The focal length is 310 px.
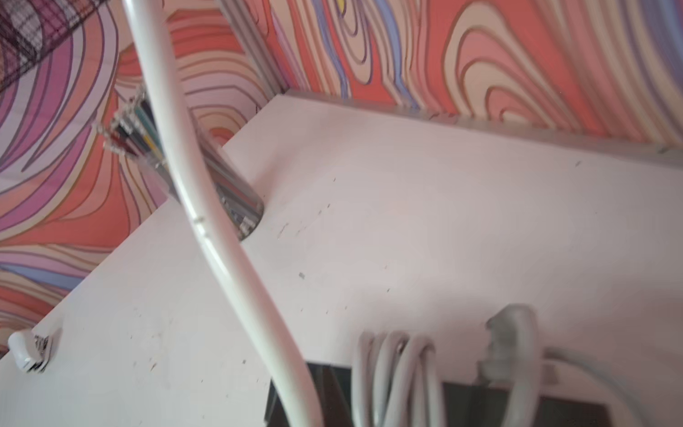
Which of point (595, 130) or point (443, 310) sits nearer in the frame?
point (443, 310)

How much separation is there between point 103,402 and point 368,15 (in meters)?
0.529

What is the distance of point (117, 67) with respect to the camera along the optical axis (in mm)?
478

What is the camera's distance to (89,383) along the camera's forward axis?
0.337m

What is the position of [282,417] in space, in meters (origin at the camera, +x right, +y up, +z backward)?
(-0.014, -0.045, -0.071)

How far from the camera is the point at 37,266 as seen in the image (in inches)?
19.21

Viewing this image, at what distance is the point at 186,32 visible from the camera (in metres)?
0.527

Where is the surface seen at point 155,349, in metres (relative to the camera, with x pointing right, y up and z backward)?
(-0.216, -0.146, -0.331)

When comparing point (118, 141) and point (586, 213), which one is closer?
point (586, 213)

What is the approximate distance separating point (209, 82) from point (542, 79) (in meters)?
0.541

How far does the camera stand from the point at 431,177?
330 mm

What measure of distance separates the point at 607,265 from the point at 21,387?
26.61 inches

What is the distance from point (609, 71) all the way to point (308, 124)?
0.354m

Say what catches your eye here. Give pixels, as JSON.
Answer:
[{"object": "cord", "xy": [215, 231]}]

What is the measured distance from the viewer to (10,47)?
1.255 ft

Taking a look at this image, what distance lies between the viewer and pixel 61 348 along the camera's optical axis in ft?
1.310

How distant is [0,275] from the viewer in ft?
1.503

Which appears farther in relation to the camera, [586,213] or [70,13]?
[70,13]
